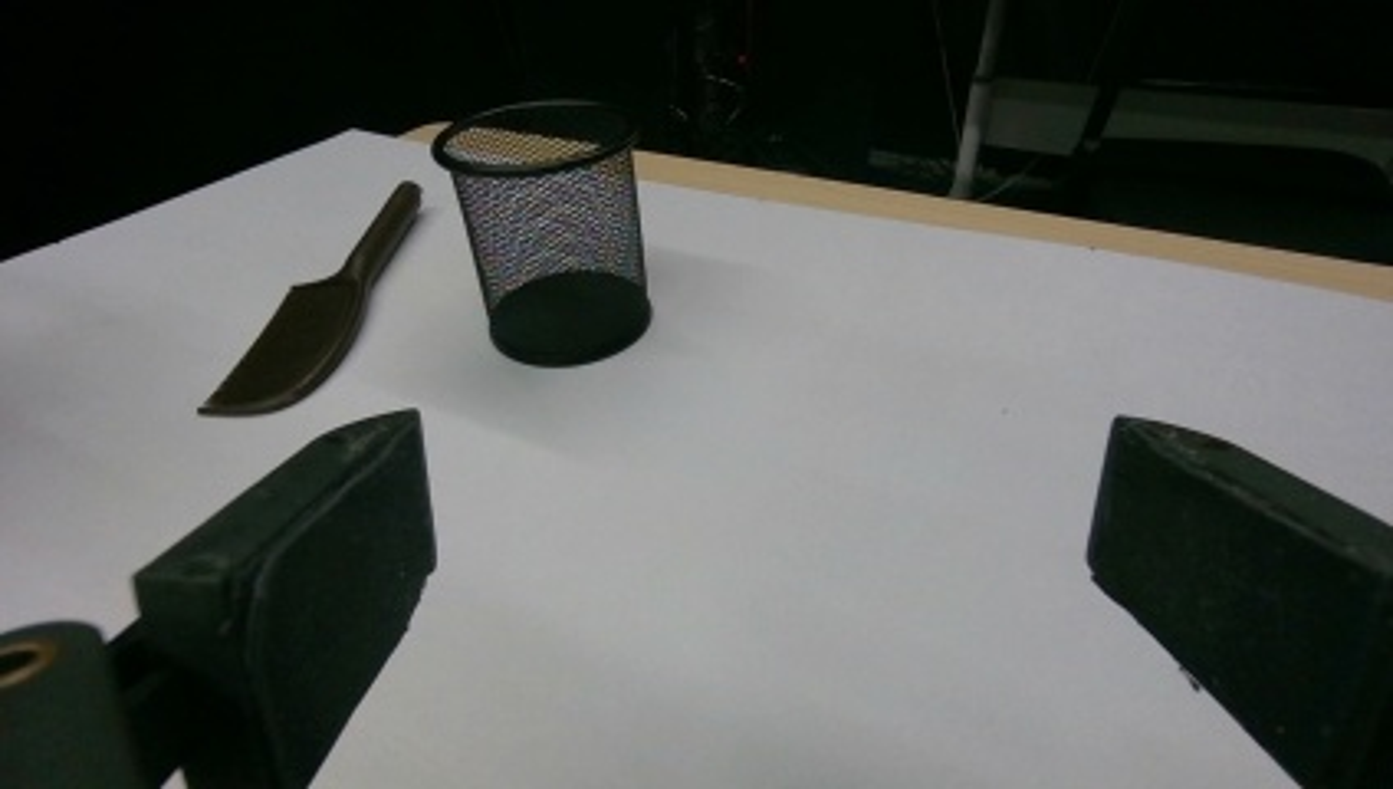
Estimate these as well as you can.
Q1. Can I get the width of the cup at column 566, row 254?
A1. 7.3 centimeters

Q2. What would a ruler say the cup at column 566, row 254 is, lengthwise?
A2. 12.7 centimeters

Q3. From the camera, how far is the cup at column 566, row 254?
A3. 30.7 centimeters

